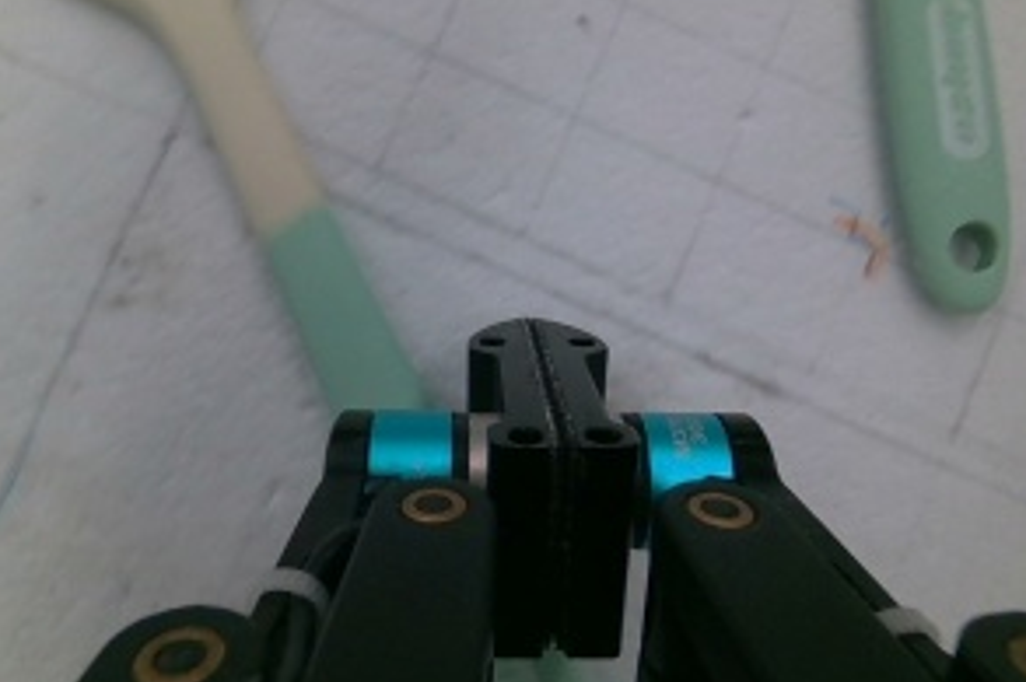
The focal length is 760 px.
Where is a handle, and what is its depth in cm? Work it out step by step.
Pixel: (936, 82)
Endpoints: (888, 125), (996, 111)
Apparent size = √((996 − 888)² + (125 − 111)²) = 109 px
Real size ≈ 1.5 cm
Depth = focal length × real size ÷ apparent size = 760 × 1.5 ÷ 109 = 10.5 cm
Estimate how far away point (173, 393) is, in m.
0.111
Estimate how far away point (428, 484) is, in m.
0.071
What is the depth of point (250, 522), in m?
0.111
